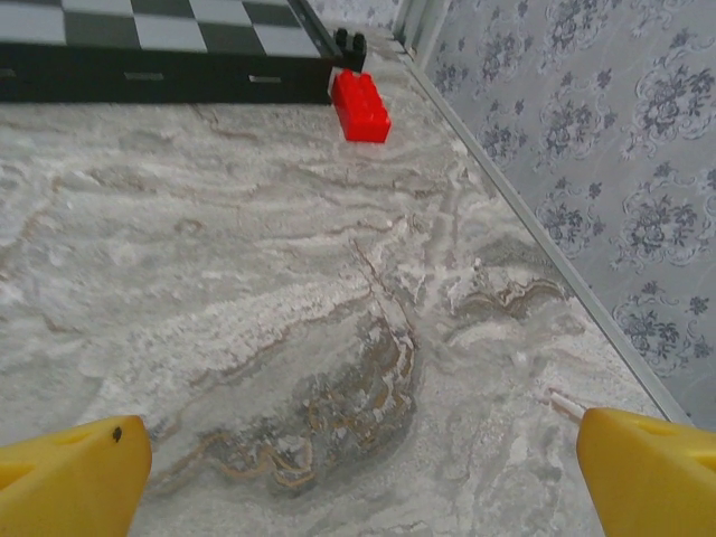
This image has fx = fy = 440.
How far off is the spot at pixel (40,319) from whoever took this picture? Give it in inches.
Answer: approx. 7.6in
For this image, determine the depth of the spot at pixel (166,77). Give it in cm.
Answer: approx. 28.6cm
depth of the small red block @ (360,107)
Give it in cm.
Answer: approx. 33.0cm
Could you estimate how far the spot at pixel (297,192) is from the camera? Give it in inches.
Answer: approx. 11.2in
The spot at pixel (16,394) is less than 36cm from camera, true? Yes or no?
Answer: yes
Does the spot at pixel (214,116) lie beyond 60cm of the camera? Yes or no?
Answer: no
